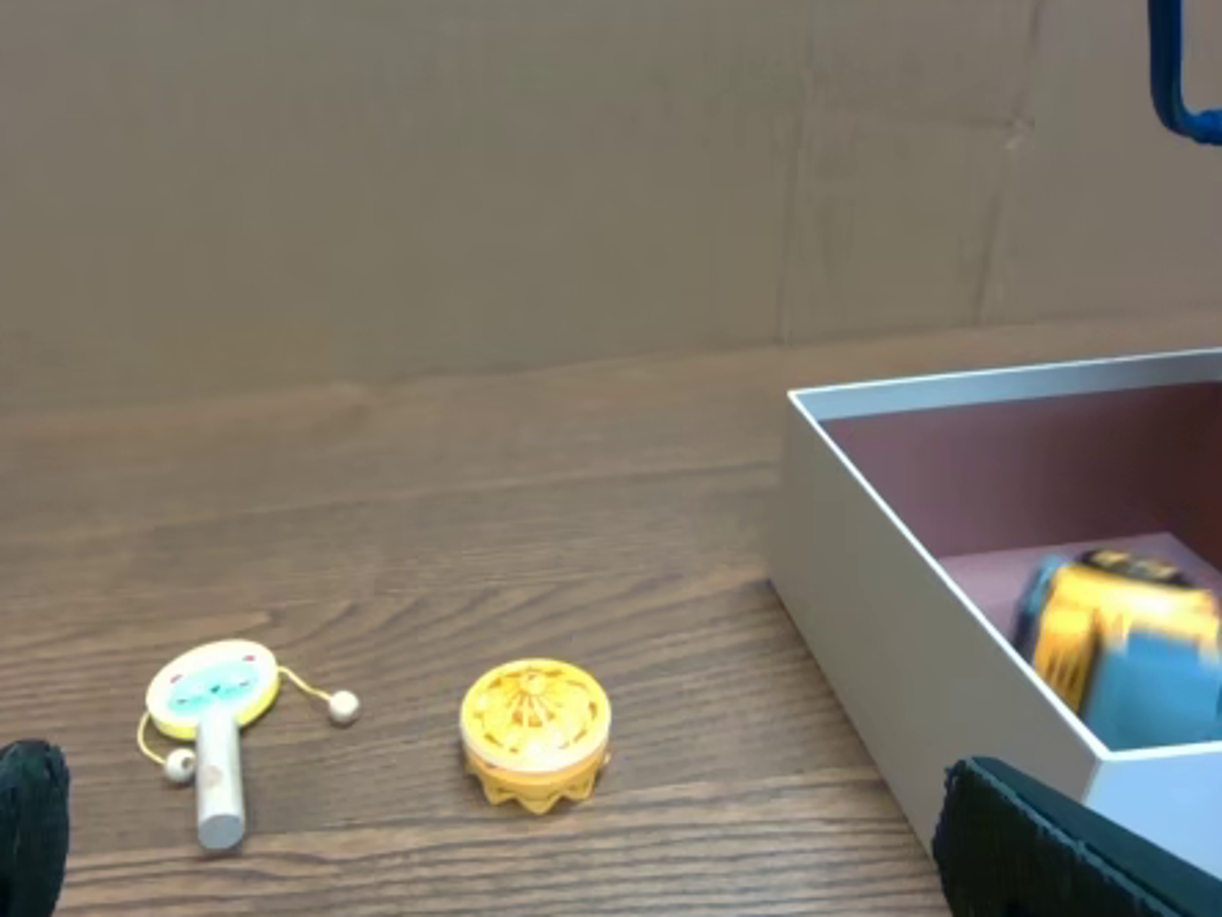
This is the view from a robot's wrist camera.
<question>Quick check: width of the round yellow toy @ column 535, row 717, in inches? Reply in plain English.</question>
<answer>Looks like 1.9 inches.</answer>
<question>Estimate depth: the round yellow toy @ column 535, row 717. In inches, please. Reply in plain English.</question>
<answer>Its depth is about 12.0 inches.</answer>
